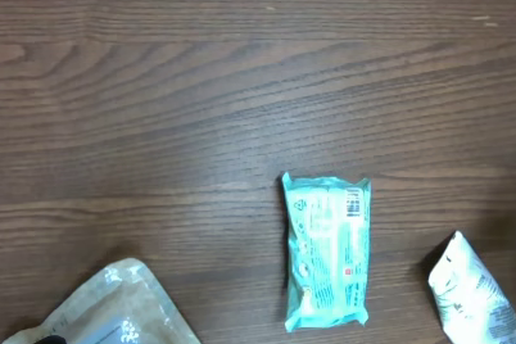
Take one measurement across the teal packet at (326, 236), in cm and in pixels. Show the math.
True size ≈ 12.6 cm
Opposite edges: (326, 177), (326, 326)
Size in pixels = 326 - 177 = 149 px
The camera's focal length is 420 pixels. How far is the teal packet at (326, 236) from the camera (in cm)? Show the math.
Distance from the camera = focal length * true size / size in pixels = 420 * 12.6 / 149 = 35.5 cm
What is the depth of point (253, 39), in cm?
35.7
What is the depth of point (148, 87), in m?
0.340
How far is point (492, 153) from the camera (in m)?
0.408
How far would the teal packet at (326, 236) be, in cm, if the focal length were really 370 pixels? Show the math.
Distance from the camera = focal length * true size / size in pixels = 370 * 12.6 / 149 = 31.3 cm
